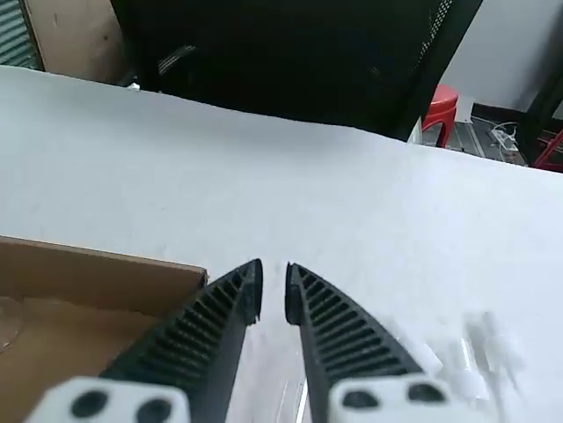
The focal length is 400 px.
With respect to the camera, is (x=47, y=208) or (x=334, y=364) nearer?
(x=334, y=364)

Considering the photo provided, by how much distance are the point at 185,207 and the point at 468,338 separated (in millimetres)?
229

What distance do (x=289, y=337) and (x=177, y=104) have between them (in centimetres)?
28.6

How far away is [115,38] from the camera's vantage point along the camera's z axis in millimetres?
1003

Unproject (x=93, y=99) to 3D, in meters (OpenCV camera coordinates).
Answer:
(-0.203, -0.116, 0.411)

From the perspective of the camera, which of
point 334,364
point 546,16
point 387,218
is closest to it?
point 334,364

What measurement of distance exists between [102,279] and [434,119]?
3.448ft

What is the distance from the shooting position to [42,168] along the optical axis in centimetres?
33.3

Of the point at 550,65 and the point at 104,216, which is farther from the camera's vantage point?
the point at 550,65

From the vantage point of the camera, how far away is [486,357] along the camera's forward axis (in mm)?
256

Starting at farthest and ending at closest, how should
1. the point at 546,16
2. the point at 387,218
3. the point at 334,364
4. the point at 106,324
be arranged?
the point at 546,16
the point at 387,218
the point at 106,324
the point at 334,364

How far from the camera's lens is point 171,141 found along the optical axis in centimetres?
38.0

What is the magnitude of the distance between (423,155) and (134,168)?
0.28 m

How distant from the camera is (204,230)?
30.6 centimetres

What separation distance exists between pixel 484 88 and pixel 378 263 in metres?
1.57

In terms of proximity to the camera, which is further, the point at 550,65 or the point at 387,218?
the point at 550,65

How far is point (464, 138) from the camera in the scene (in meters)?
1.51

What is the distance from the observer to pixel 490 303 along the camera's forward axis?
286 mm

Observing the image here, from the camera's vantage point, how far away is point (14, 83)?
41.2 cm

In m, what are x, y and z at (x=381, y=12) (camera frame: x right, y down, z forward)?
(0.093, -0.202, 0.405)

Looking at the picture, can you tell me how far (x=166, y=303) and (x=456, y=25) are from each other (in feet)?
1.19

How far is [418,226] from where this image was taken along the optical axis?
1.100ft

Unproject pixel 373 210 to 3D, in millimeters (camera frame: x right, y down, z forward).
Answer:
(72, -2, 343)
